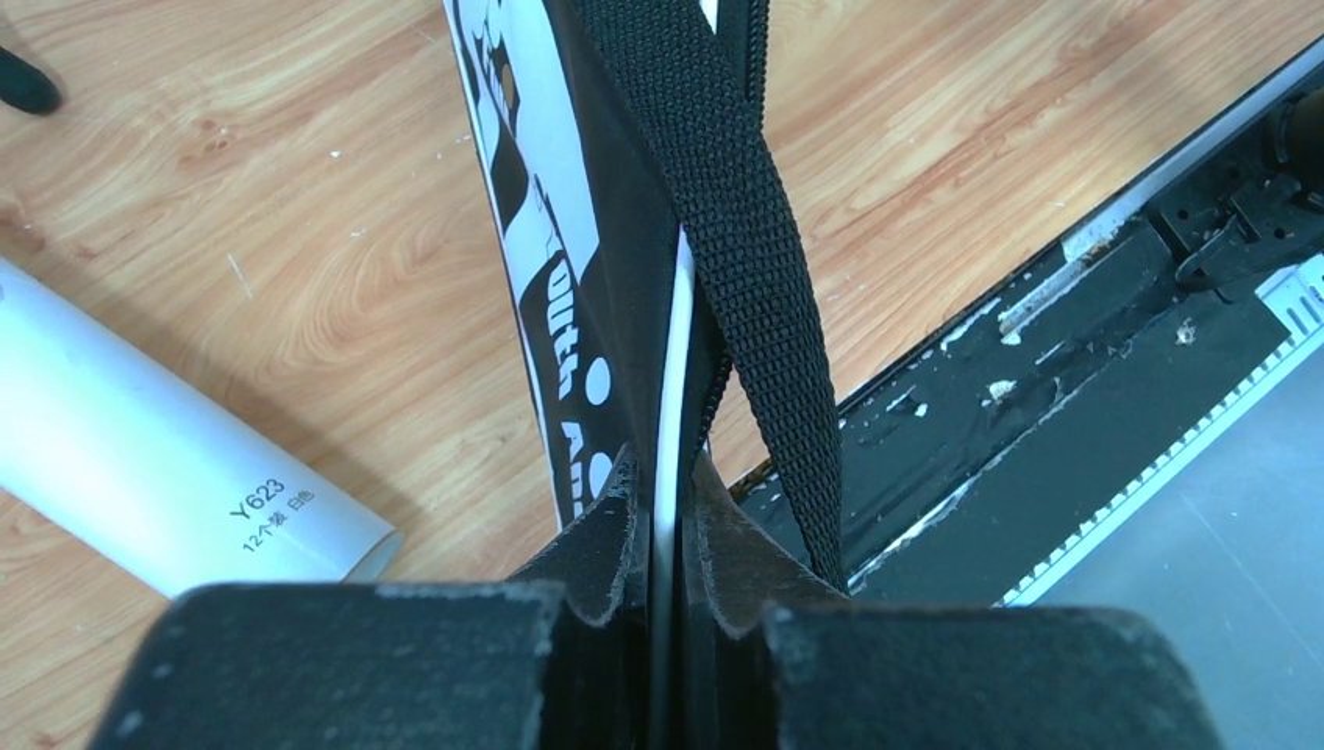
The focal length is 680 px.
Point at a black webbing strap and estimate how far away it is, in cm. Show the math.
Position in the image: (669, 69)
Opposite edges: (708, 296), (803, 256)
Size in pixels = √((803 - 708)² + (296 - 256)²) = 103 px
Real size ≈ 1.7 cm
Depth = focal length × real size / size in pixels = 680 × 1.7 / 103 = 11.2 cm
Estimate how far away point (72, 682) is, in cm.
28.2
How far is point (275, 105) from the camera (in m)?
0.31
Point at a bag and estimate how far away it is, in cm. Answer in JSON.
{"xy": [614, 85], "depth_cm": 11.8}
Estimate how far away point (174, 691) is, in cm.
3.2
